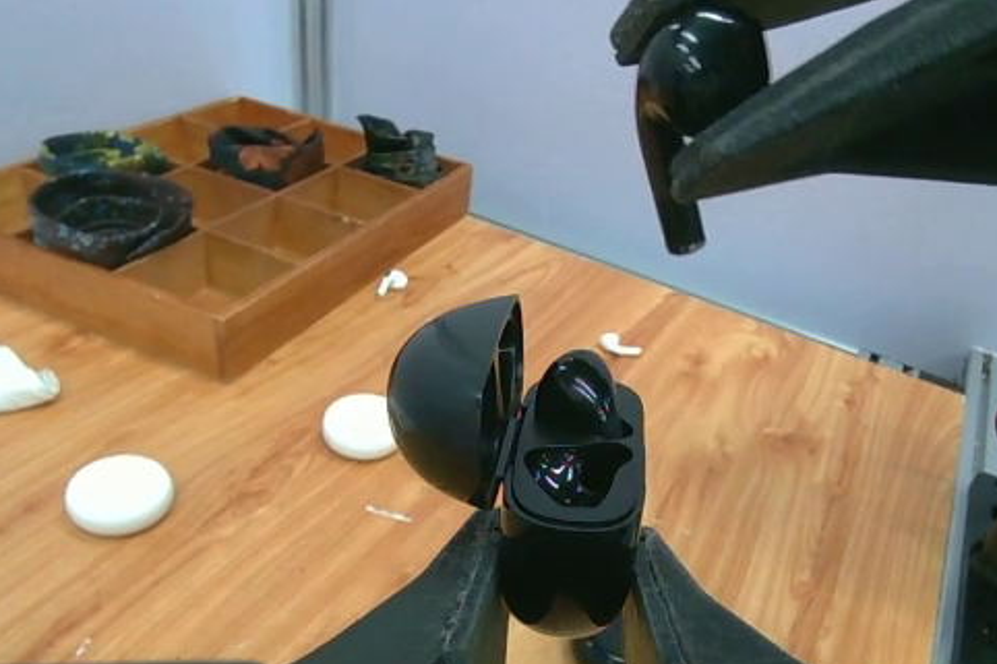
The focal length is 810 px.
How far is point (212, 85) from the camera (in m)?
0.78
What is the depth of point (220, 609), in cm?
37.9
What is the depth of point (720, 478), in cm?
52.0
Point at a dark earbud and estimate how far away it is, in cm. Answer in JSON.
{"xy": [706, 61], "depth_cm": 9.9}
